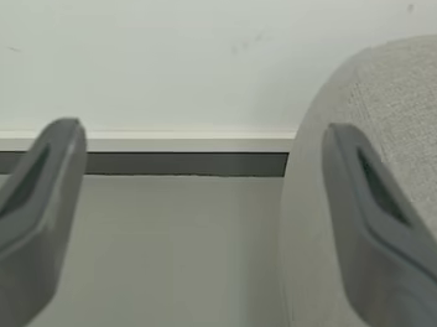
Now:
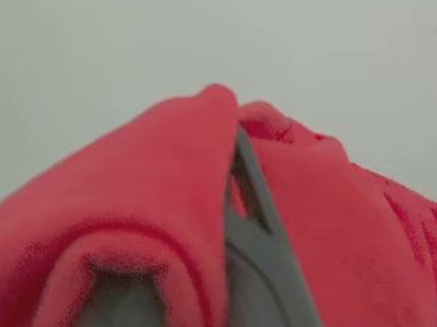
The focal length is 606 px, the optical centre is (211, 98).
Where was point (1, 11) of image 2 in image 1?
out of view
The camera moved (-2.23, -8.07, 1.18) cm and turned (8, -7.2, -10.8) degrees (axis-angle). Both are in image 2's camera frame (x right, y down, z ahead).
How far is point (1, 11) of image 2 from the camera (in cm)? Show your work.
Match in image 1: out of view, so can't triangulate
Depth ≈ 72.1 cm
